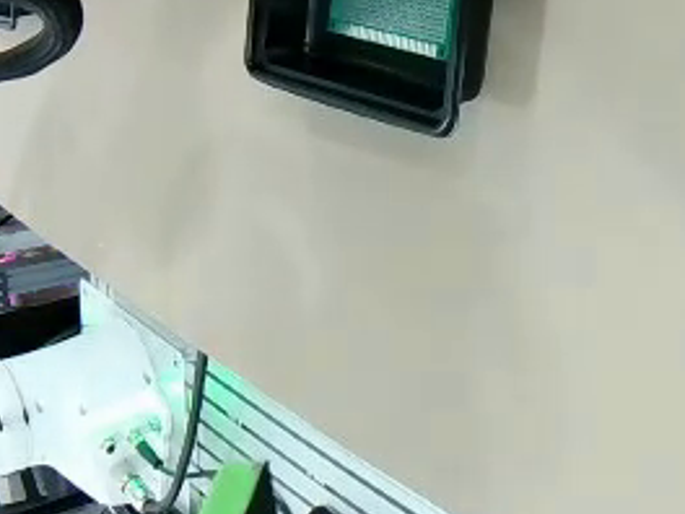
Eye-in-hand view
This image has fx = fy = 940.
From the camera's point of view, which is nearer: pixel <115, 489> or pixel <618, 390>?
pixel <618, 390>
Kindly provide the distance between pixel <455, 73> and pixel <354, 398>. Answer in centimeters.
roughly 19.9 centimeters
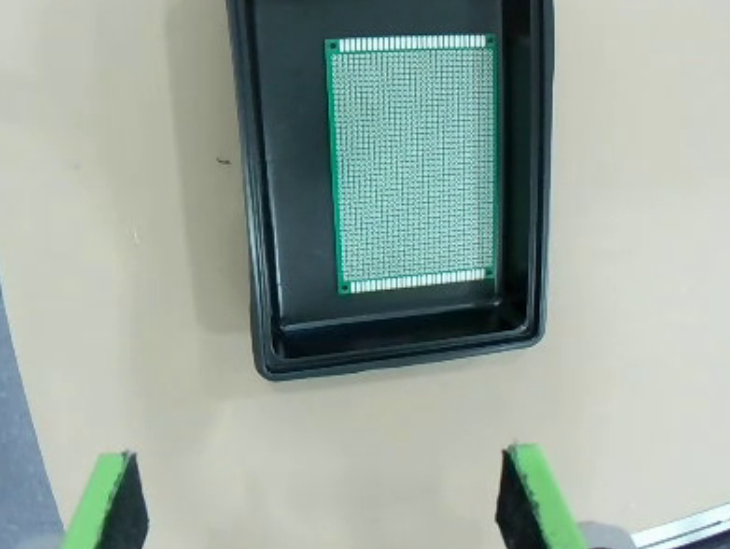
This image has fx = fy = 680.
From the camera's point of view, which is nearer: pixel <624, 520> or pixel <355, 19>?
pixel <355, 19>
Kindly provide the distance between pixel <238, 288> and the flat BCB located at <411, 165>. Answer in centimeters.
roughly 9.9 centimeters
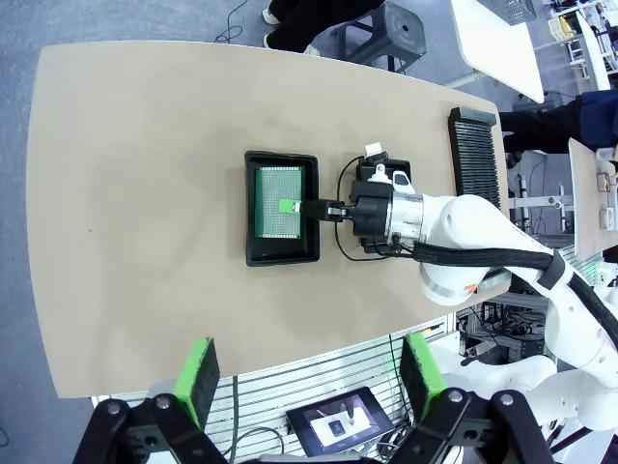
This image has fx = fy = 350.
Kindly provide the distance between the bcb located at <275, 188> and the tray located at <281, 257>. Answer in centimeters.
roughly 12.3 centimeters
